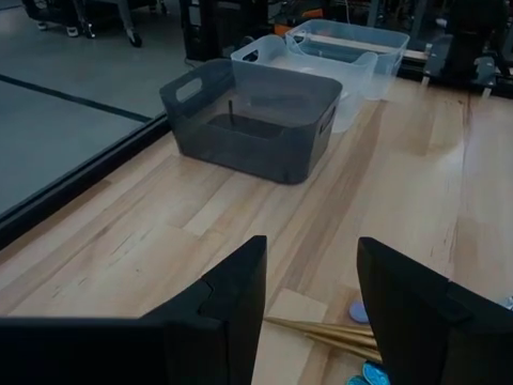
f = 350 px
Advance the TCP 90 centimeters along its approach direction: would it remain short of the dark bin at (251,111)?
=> No.
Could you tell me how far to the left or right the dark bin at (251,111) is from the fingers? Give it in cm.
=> The left/right gap between the gripper fingers and the dark bin at (251,111) measures 6.2 centimeters left.
